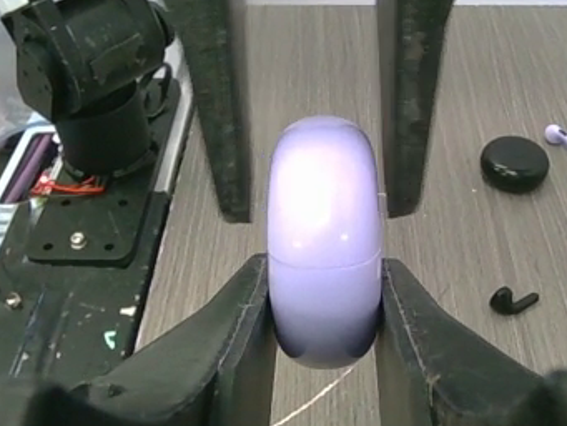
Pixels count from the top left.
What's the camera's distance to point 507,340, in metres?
0.375 m
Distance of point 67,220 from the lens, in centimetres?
45.2 cm
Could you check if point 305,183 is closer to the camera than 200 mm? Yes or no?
yes
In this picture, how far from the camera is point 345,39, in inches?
24.0 in
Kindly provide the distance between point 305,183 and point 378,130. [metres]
0.412 m
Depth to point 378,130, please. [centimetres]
51.3 cm
